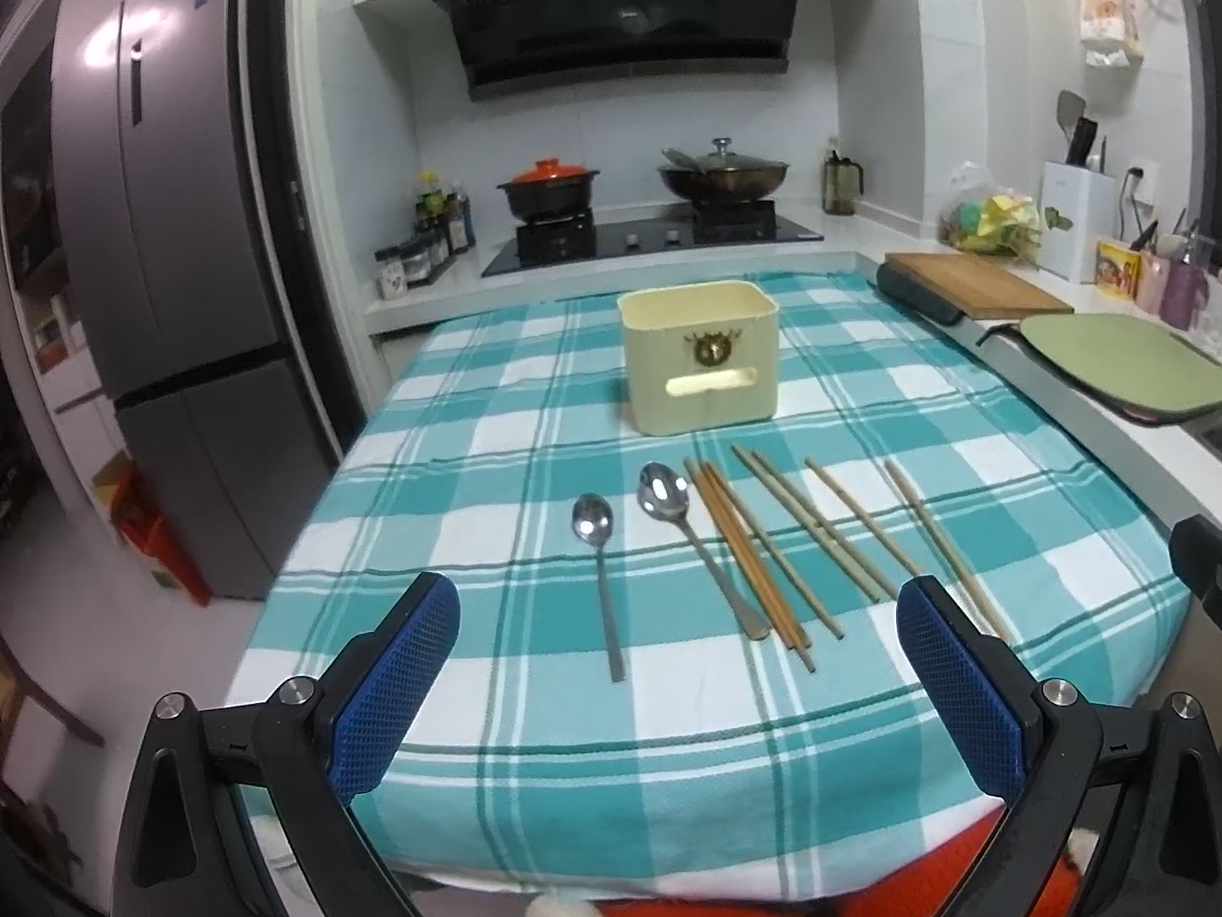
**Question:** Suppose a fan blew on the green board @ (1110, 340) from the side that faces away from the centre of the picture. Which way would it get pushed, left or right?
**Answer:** left

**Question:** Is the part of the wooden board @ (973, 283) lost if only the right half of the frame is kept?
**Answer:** no

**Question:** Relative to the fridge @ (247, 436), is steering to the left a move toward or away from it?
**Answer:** toward

